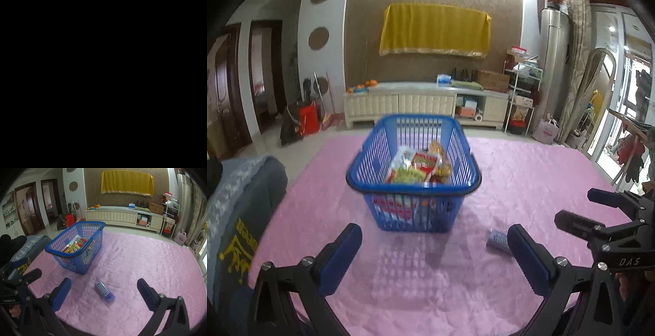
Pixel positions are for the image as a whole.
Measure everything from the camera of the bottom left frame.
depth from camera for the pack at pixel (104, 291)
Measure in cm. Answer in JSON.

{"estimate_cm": 22.9}

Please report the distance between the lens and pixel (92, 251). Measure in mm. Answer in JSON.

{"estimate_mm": 302}

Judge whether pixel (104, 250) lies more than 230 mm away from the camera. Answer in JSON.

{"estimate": true}

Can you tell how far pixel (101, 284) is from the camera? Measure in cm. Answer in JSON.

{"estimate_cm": 24.5}

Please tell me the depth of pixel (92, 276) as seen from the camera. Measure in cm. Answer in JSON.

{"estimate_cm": 29.4}

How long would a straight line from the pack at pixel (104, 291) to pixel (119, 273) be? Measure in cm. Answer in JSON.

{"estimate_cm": 10.3}

